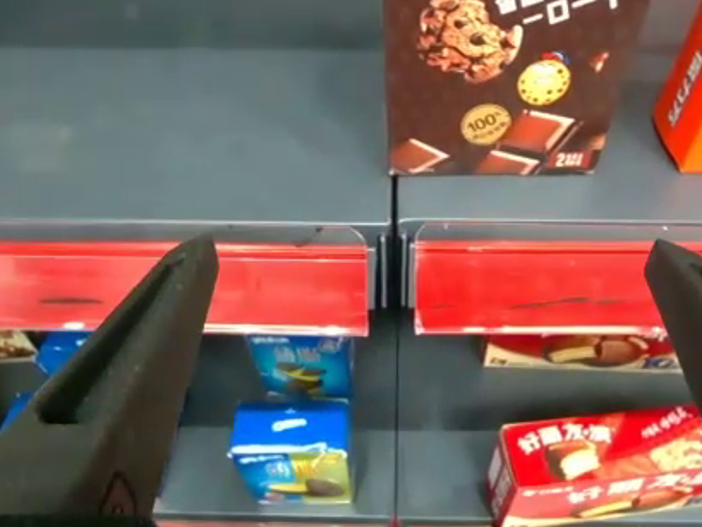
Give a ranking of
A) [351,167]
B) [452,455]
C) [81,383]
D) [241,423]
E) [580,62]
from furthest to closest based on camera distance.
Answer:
1. [452,455]
2. [241,423]
3. [351,167]
4. [580,62]
5. [81,383]

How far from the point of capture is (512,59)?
0.198m

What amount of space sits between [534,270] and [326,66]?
15.7cm

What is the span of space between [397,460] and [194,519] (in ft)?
0.626

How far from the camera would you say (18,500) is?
0.069m

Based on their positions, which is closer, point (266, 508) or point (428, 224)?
point (428, 224)

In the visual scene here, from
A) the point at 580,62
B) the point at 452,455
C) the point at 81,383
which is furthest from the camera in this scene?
the point at 452,455

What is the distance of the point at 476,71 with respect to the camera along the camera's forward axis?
0.664 ft

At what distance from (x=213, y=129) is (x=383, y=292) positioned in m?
0.114

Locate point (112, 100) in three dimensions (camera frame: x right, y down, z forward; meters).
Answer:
(-0.119, -0.081, 0.290)

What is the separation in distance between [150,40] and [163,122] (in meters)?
0.078

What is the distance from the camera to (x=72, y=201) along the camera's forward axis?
0.248 metres

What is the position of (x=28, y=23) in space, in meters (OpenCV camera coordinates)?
(-0.188, -0.141, 0.344)

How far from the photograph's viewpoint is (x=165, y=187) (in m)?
0.249

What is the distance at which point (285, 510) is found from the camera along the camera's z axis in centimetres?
50.5

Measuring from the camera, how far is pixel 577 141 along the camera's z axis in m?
0.222

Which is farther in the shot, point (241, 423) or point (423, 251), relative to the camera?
point (241, 423)

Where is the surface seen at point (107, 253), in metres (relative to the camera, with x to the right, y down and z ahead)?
(-0.098, -0.004, 0.234)

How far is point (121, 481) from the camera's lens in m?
0.082

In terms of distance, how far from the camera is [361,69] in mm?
295

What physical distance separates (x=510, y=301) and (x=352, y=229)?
0.071 metres

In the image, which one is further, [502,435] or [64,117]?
[502,435]

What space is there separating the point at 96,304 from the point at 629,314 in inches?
8.68
